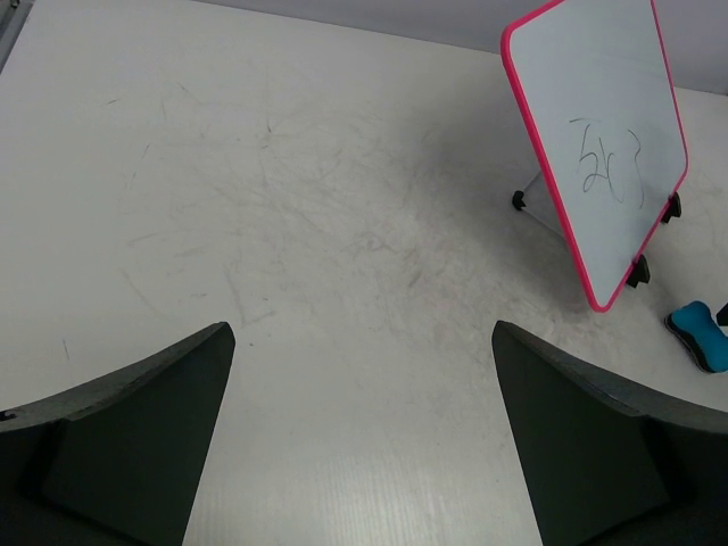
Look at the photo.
jaw tips to the whiteboard at <585, 63> forward along the gripper's pointing direction	34.9 centimeters
sideways alignment to the whiteboard at <585, 63>	Right 21.1 centimeters
